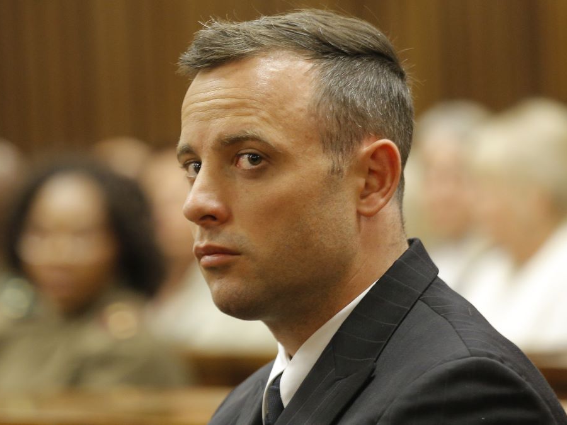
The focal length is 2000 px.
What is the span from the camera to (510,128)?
28.2 ft

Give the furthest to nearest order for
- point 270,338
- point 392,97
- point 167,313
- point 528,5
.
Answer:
1. point 528,5
2. point 167,313
3. point 270,338
4. point 392,97

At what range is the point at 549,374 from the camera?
5583 mm

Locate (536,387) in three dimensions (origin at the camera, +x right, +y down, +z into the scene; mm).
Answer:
(326, 226, 2582)

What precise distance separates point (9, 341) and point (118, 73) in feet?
25.7

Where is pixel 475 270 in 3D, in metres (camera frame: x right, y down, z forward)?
(0.86, 0.26, 9.01)

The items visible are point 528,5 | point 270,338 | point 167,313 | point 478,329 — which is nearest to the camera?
point 478,329

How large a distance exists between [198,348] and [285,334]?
4.86 metres

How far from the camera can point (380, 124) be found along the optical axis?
304 centimetres

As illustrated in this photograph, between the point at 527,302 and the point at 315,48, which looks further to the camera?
the point at 527,302

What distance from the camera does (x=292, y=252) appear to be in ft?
9.59

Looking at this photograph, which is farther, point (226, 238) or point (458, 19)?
point (458, 19)

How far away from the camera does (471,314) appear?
9.08 feet

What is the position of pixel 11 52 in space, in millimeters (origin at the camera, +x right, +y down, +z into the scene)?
(-2085, -1227, 15315)

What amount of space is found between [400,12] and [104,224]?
6316mm

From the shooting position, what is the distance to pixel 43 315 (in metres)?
7.28

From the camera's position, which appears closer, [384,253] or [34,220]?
[384,253]

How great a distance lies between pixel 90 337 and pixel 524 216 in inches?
88.6

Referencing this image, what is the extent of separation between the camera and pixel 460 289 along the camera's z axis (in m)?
8.96

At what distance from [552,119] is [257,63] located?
5.61 meters

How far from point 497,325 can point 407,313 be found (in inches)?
209

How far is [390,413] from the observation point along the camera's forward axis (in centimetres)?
246

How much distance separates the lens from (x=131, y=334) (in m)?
6.60
